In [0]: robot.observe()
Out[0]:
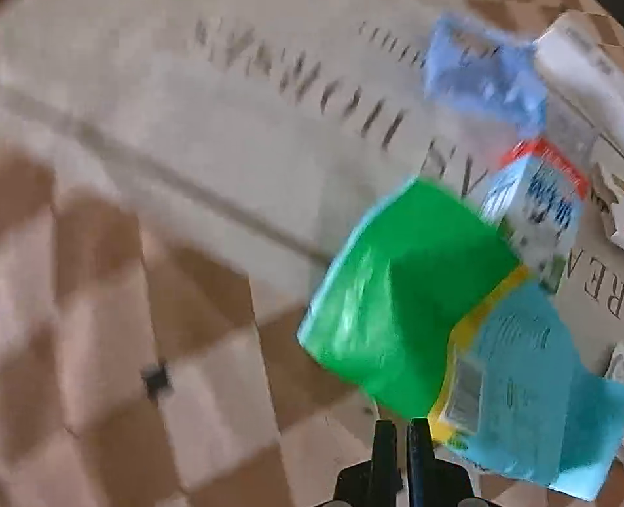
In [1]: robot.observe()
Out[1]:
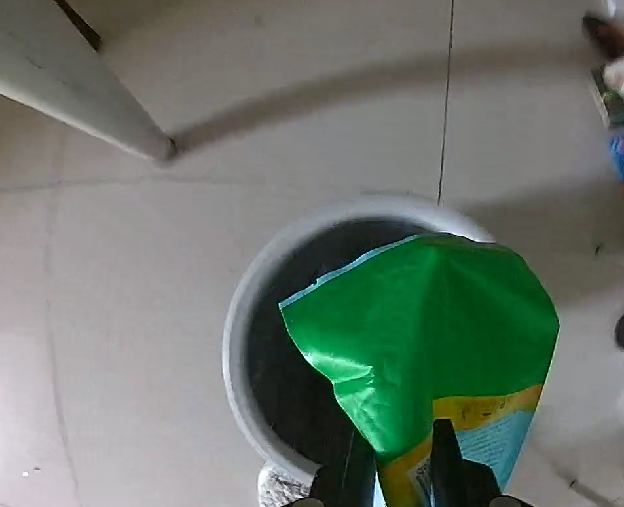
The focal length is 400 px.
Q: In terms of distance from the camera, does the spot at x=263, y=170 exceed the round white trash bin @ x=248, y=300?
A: yes
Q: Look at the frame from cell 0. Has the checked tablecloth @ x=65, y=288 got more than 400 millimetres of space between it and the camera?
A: no
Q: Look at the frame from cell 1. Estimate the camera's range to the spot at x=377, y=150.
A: about 578 millimetres
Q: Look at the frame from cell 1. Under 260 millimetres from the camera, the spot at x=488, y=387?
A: yes
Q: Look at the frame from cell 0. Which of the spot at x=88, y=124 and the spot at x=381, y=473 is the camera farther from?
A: the spot at x=88, y=124
